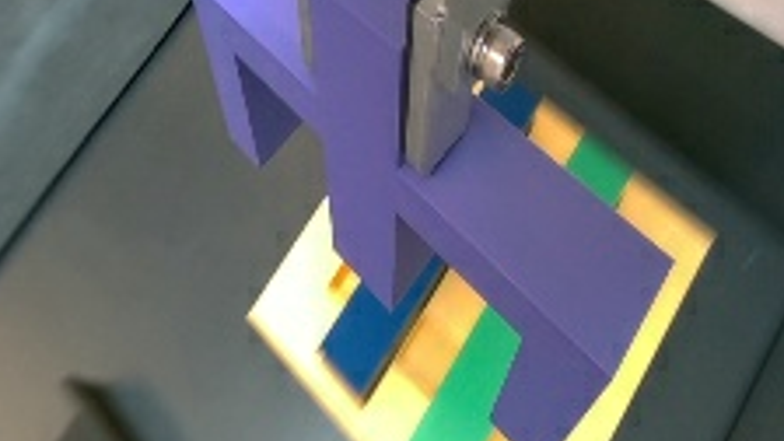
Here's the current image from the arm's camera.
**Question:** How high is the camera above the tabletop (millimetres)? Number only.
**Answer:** 437

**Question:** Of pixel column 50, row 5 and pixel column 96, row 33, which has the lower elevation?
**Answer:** pixel column 96, row 33

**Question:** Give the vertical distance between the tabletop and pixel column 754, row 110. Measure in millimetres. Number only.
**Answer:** 70

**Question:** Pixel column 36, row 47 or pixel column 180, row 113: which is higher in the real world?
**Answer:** pixel column 36, row 47

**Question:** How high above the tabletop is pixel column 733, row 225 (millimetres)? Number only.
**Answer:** 0

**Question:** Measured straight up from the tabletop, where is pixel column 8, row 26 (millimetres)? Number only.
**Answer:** 72

